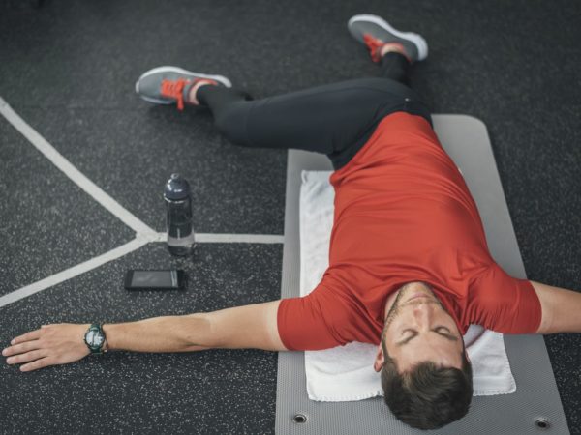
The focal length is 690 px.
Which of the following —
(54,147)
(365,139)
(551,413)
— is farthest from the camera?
(54,147)

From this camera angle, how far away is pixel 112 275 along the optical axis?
2365 millimetres

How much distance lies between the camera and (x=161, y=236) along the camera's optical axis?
249cm

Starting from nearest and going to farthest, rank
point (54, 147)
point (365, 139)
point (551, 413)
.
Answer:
point (551, 413) → point (365, 139) → point (54, 147)

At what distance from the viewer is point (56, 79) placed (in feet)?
10.1

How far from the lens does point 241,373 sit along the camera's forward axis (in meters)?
2.11

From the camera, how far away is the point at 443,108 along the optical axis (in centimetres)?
302

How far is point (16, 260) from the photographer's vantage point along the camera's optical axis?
7.88ft

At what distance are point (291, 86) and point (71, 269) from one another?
1306mm

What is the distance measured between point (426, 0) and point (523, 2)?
50 centimetres

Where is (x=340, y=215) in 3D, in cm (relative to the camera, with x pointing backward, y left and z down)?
(-216, -16, -1)

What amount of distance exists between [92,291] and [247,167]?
0.79 m

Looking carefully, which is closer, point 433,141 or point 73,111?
point 433,141

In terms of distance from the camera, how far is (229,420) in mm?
2014

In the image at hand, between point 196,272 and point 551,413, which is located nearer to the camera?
point 551,413

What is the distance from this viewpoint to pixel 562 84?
3146mm

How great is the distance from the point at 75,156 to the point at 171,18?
3.36ft

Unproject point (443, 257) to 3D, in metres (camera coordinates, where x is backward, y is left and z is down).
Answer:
(-1.90, -0.42, 0.11)

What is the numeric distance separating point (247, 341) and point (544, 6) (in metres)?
2.56

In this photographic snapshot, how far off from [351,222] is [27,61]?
1.91m

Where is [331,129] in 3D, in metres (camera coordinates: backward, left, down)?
(-2.36, -0.14, -0.30)

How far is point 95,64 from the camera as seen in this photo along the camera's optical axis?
3166mm
